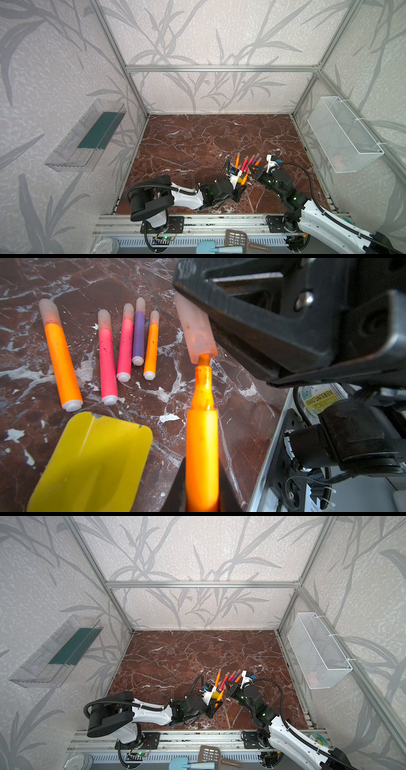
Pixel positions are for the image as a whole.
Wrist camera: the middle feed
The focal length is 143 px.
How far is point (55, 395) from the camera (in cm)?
14.4
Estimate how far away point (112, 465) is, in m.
0.134
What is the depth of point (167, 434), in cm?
18.1
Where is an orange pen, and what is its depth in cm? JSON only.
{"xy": [202, 433], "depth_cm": 6.1}
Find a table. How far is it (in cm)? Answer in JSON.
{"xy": [241, 433], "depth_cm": 24.3}
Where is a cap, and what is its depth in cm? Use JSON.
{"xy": [194, 328], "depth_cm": 7.7}
